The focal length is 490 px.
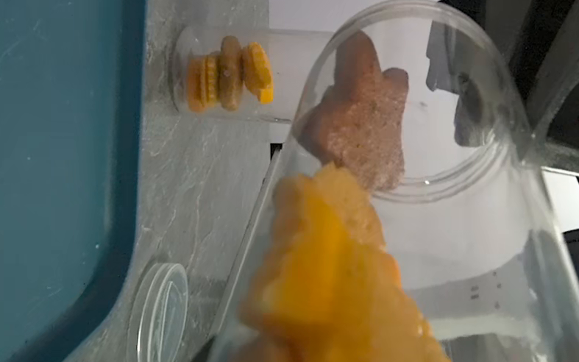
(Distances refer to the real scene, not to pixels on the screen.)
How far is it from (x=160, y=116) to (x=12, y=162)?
13.9 cm

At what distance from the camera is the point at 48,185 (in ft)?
0.73

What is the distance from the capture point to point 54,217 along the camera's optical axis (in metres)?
0.23

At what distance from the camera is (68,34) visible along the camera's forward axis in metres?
0.22

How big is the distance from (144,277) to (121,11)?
15.4 centimetres

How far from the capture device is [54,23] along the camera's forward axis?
20.6 centimetres

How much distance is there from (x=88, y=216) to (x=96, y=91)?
5.3cm

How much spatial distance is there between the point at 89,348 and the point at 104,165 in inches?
3.24

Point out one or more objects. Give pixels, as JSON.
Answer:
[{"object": "clear jar", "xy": [514, 254]}]

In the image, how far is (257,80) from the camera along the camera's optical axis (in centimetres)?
33.6

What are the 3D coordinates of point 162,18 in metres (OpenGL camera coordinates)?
(-0.076, 0.094, -0.312)

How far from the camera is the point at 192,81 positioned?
34.4 cm

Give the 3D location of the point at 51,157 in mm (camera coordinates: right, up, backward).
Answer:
(-91, 11, -219)

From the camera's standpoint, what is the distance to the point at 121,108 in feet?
0.86

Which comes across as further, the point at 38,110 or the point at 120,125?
the point at 120,125

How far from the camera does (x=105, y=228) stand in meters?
0.27
